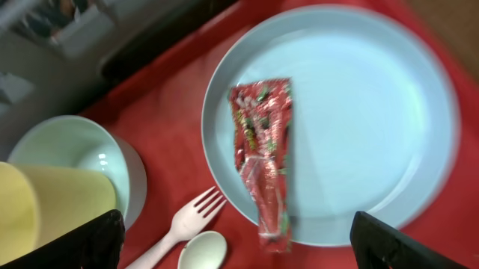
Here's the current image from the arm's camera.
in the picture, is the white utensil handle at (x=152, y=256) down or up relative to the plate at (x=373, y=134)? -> Down
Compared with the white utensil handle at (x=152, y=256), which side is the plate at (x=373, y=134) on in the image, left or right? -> Right
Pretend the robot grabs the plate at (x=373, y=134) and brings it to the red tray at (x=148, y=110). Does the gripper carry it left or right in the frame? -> Left
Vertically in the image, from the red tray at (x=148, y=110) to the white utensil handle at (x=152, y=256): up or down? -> Down
